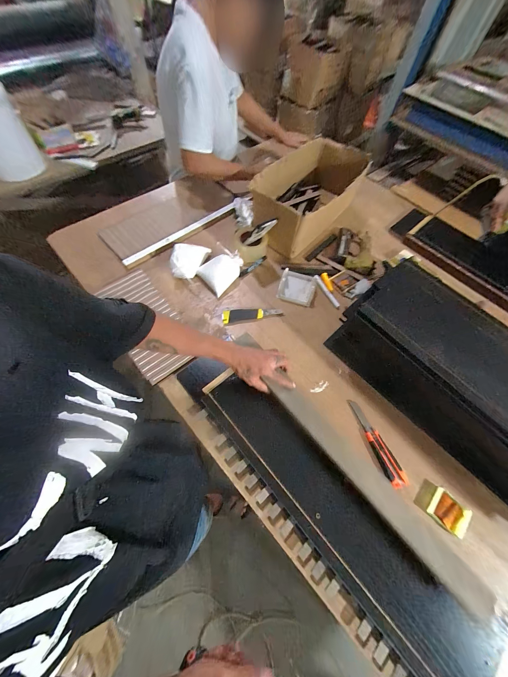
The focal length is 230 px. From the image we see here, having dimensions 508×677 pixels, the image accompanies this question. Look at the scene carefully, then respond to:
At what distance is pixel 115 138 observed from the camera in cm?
145.8

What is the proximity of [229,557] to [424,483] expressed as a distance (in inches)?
44.85

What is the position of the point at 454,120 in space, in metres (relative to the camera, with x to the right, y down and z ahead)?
(1.551, -1.687, 1.819)

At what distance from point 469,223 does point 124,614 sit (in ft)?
8.272

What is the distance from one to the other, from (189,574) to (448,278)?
1.746 m

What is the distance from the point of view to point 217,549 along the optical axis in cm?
122.4

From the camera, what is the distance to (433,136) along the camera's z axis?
1.963 metres

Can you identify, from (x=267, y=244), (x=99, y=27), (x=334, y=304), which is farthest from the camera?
(x=99, y=27)

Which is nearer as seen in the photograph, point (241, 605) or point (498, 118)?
point (241, 605)

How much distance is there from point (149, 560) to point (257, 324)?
1.791ft

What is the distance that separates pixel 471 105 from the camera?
1650 millimetres

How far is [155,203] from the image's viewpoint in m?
0.942

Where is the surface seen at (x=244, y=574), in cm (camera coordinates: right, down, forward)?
(-4.6, 114.7, 114.0)

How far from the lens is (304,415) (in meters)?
0.516

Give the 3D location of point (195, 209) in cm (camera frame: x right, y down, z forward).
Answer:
(-22.2, -49.1, 89.4)

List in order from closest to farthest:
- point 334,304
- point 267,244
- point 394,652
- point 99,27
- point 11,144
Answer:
point 394,652, point 334,304, point 267,244, point 11,144, point 99,27

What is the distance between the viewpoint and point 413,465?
0.559 metres

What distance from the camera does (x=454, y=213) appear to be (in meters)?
1.236

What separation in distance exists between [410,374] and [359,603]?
469 millimetres

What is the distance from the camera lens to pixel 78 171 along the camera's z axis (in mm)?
1402

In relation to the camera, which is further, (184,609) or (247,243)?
(184,609)

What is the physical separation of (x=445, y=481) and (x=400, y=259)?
0.697m

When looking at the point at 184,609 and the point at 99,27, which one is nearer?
the point at 184,609
